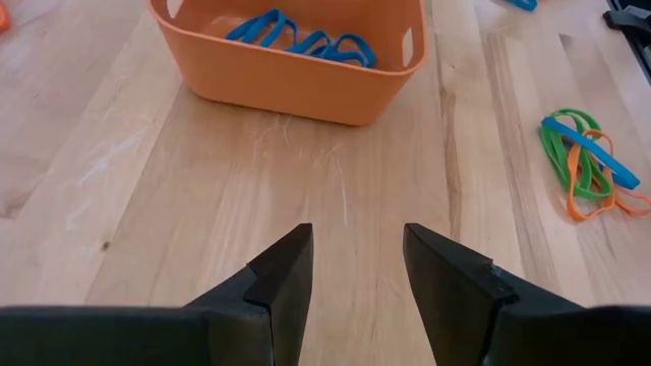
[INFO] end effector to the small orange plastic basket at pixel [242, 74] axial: 9.5 centimetres.
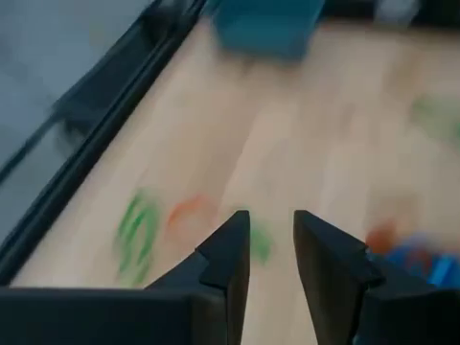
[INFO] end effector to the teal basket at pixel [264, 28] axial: 37.1 centimetres.
